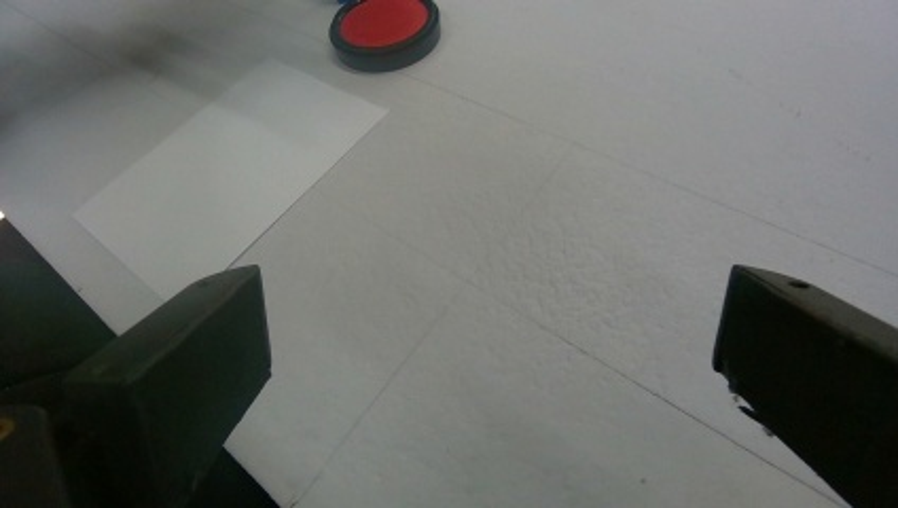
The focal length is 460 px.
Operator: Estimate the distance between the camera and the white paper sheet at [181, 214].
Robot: 235 millimetres
